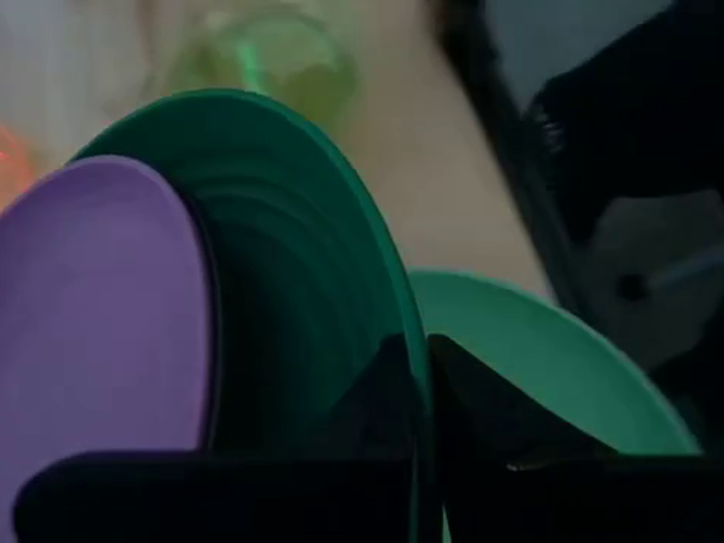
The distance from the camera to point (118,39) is 15.6 inches.
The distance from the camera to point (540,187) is 11.0 inches.
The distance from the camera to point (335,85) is 13.0 inches.
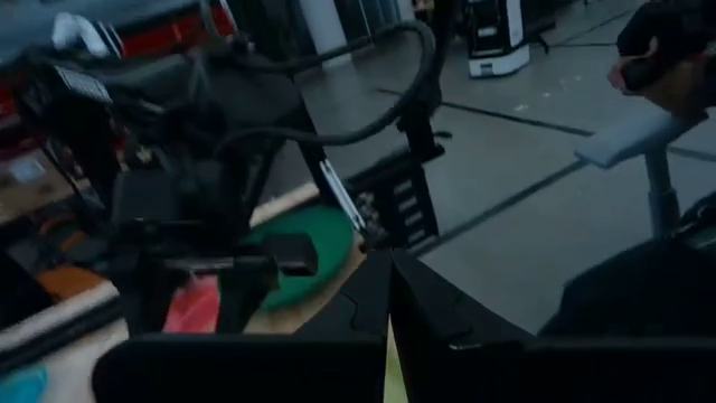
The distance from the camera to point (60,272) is 89.0 inches.
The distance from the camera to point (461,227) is 75.5 inches.
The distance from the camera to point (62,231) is 98.0 inches.
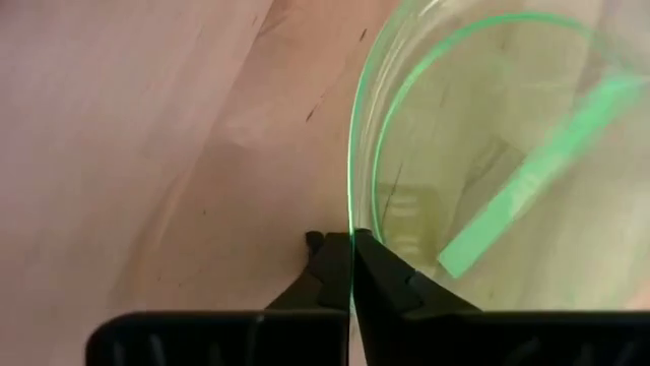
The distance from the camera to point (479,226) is 5.1 inches.
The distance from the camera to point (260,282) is 3.8 inches.
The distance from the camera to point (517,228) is 5.4 inches.
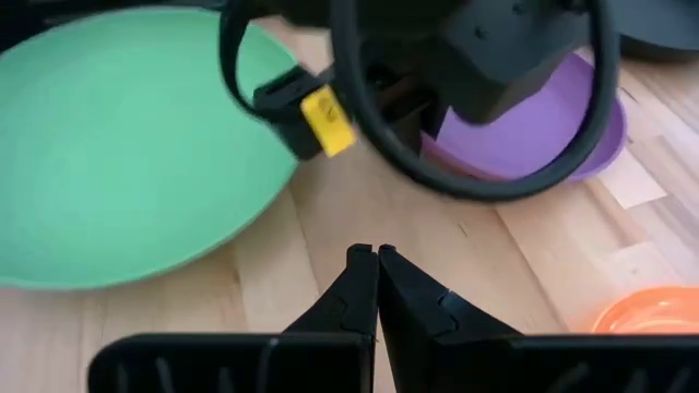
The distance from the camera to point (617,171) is 11.1 inches.
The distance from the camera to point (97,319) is 8.6 inches.
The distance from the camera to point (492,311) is 8.8 inches.
